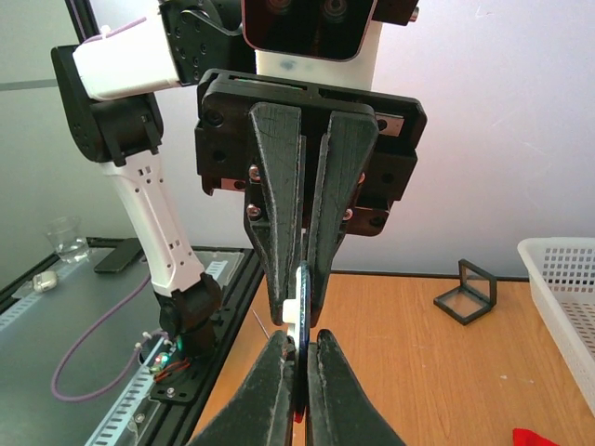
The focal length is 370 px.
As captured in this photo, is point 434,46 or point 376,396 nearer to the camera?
point 376,396

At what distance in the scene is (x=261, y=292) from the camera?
72.9cm

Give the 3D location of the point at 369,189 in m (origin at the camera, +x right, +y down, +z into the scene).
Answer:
(0.036, -0.016, 0.181)

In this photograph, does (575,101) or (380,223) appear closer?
(380,223)

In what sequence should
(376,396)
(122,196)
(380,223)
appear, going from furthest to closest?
(376,396) → (122,196) → (380,223)

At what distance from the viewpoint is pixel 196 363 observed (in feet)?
1.859

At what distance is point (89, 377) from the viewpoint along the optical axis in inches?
22.60

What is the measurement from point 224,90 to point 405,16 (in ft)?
0.238

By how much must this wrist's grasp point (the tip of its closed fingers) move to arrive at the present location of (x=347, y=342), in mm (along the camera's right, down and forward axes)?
(80, 166, 500)

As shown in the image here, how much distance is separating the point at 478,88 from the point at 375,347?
46.5 cm

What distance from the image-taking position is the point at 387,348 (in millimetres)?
574

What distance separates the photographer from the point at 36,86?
2.677ft

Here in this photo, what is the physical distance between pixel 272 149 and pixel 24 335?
775 millimetres

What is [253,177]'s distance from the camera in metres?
0.153

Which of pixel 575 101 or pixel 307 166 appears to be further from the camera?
pixel 575 101

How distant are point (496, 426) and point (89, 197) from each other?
979 millimetres

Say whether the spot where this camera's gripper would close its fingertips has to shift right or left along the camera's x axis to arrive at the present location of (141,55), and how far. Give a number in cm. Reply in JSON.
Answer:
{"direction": "left", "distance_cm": 13.7}

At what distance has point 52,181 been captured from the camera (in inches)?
36.92

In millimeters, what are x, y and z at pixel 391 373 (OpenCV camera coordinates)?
(140, 225, 534)

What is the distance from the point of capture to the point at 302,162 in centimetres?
13.1

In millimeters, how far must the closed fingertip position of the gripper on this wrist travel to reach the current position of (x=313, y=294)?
22

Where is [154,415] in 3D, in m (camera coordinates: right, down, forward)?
(-0.199, 0.272, 0.504)

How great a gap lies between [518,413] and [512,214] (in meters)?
0.380

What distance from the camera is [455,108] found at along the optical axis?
63.5 centimetres

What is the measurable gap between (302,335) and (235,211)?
2.508 ft

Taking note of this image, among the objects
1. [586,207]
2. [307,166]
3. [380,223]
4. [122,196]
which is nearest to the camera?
[307,166]

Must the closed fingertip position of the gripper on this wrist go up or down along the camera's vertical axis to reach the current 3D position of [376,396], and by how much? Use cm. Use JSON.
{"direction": "down", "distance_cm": 21.1}
